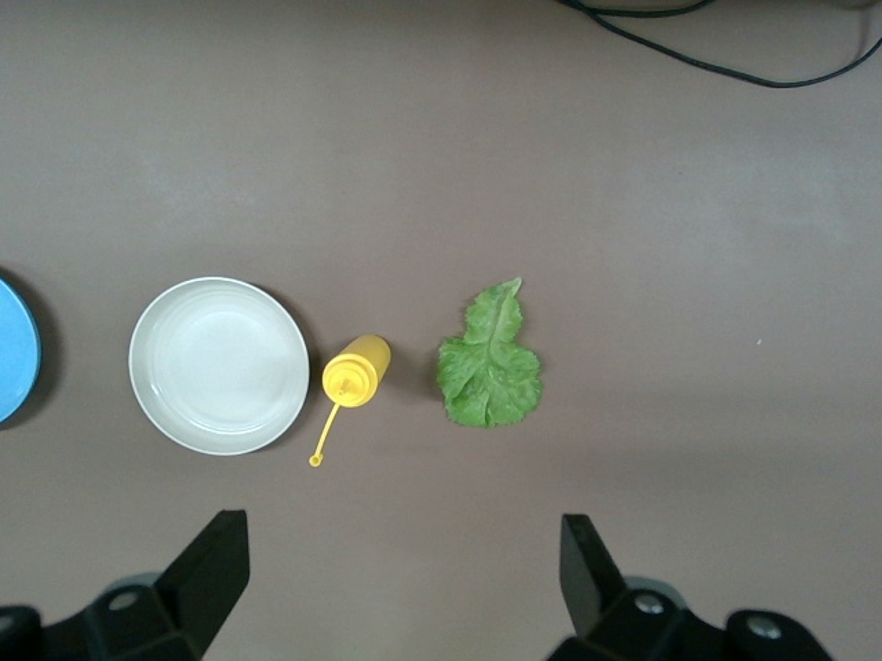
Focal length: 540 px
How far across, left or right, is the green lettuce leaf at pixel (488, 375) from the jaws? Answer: Right 6.3 centimeters.
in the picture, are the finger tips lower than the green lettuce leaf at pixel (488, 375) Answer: Yep.
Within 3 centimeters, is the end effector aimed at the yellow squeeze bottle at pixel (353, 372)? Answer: Nope.
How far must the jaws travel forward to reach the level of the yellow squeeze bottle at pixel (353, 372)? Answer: 28.7 centimeters.
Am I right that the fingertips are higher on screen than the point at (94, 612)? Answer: Yep.
